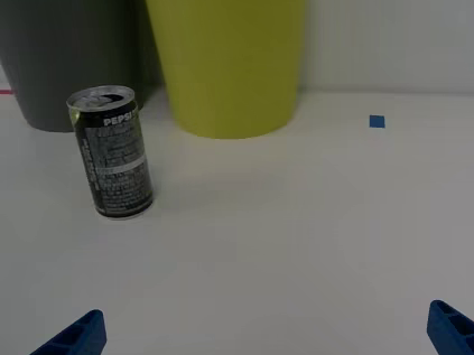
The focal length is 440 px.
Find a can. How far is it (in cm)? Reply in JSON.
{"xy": [107, 129], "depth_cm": 33.7}
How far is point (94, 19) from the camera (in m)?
0.486
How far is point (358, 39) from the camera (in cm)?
60.0
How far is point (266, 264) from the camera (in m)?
0.334
